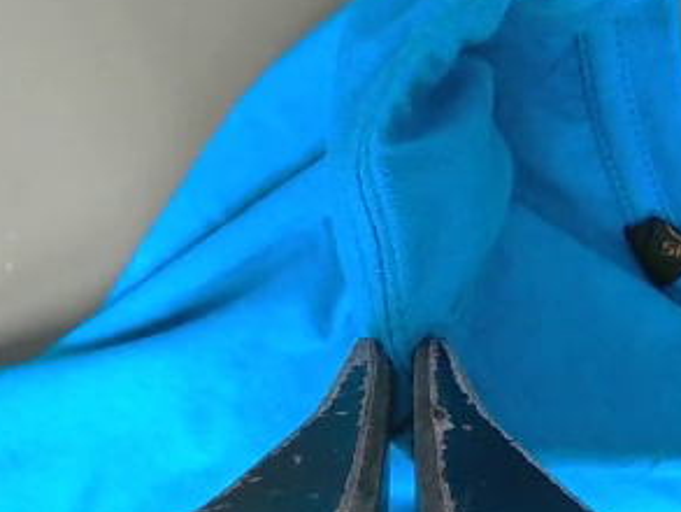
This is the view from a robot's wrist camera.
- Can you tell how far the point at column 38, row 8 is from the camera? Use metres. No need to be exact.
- 0.25 metres.
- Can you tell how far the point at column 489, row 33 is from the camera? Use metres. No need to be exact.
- 0.18 metres.
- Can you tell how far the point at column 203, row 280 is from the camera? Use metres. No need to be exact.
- 0.25 metres.
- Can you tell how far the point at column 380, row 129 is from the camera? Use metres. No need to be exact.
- 0.16 metres.
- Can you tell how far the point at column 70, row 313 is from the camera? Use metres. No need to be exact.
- 0.29 metres.
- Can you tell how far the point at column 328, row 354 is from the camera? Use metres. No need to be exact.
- 0.24 metres.
